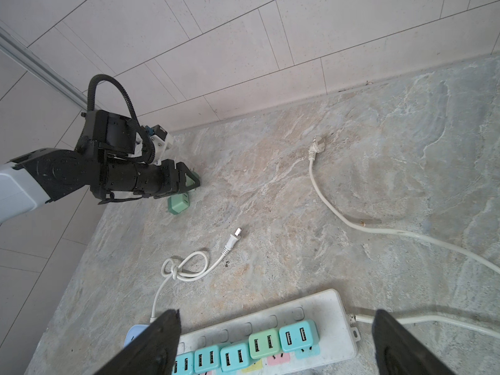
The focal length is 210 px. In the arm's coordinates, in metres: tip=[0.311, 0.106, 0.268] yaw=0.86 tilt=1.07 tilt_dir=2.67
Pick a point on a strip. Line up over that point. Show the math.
Strip: at (322, 308)
Where the gripper would land: (344, 333)
Offset right in the image ≈ -0.023 m
Offset up in the image ≈ 0.027 m
Image right, in the arm's axes = (cos(yaw), sin(yaw)) = (cos(0.86), sin(0.86)) = (0.652, 0.758)
Image up, in the arm's axes = (-sin(yaw), cos(yaw)) = (-0.758, 0.652)
Move = offset right × image right + offset up × image up = -0.023 × (0.652, 0.758) + 0.027 × (-0.758, 0.652) = (-0.035, 0.000) m
Goal = tip + move = (0.311, 0.106) + (-0.035, 0.000) = (0.276, 0.106) m
Distance to move = √((-0.035)² + 0.000²) = 0.035 m
Lined up to begin with (within 0.02 m)? 0.035 ≥ 0.02, so no
